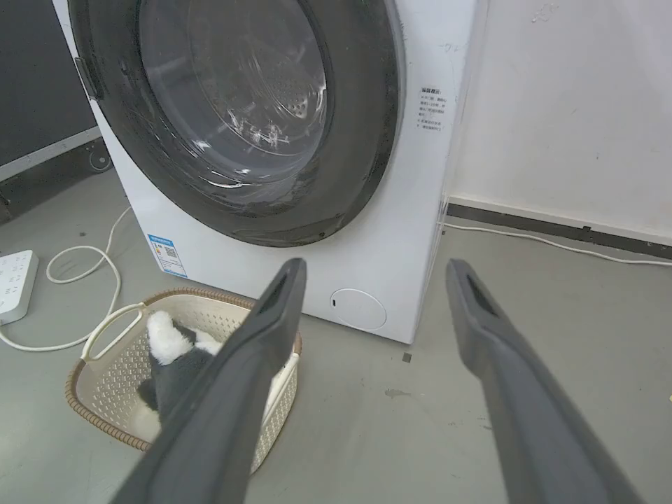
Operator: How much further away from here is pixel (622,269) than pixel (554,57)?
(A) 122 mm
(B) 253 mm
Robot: (A)
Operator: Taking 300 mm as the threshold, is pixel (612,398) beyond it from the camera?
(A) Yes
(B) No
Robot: (A)
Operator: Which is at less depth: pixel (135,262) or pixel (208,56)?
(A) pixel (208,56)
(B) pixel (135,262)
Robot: (A)
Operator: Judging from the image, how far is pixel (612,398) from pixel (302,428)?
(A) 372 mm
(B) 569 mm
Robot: (B)
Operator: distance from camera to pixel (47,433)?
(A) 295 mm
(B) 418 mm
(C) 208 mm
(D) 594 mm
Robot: (D)
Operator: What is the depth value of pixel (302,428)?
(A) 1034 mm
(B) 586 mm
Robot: (B)
